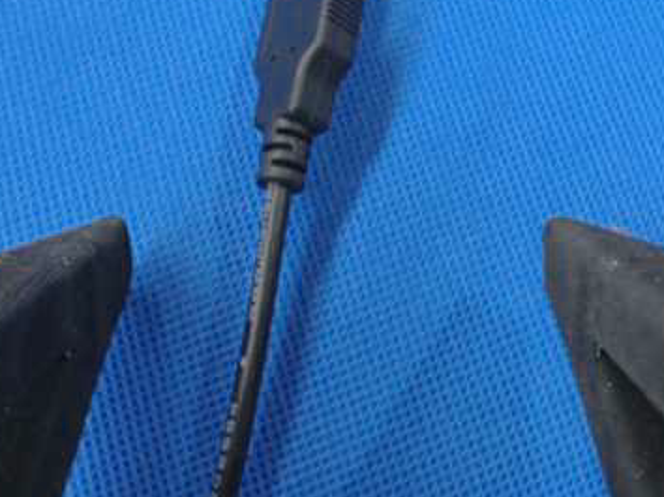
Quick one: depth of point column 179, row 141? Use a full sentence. The photo places point column 179, row 141 at a depth of 18.1 cm.
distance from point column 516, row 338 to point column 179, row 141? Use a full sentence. The actual distance between point column 516, row 338 and point column 179, row 141 is close to 5.7 cm.
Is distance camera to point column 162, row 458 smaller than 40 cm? yes
